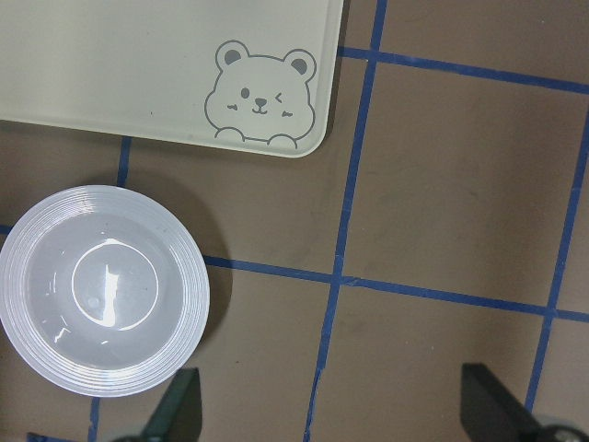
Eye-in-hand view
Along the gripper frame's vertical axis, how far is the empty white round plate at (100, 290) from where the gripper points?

Down: 4.7 cm

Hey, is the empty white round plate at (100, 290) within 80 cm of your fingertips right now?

Yes

